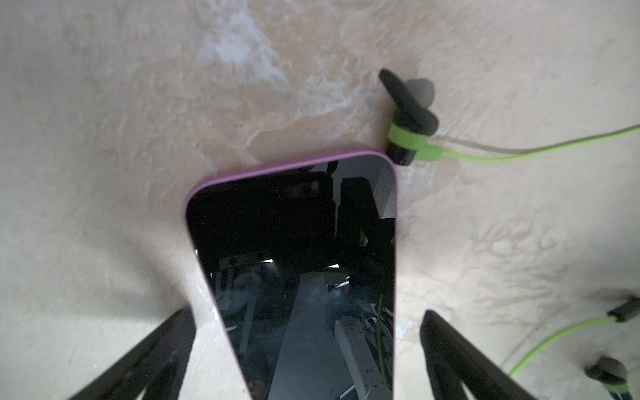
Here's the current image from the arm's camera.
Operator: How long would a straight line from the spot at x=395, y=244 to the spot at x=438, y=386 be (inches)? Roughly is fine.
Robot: approx 2 inches
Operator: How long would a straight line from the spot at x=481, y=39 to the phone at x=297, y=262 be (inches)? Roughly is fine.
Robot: approx 3 inches
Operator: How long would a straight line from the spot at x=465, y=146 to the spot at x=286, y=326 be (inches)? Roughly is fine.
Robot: approx 4 inches
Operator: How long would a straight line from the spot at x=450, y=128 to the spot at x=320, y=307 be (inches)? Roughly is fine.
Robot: approx 3 inches
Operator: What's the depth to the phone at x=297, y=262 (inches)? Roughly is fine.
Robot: The depth is 3 inches.
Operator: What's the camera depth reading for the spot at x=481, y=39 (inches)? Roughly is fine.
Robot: About 3 inches.
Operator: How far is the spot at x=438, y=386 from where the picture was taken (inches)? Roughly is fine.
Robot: The spot at x=438, y=386 sits about 3 inches away.
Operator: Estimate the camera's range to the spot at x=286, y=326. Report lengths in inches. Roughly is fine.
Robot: 4 inches from the camera.
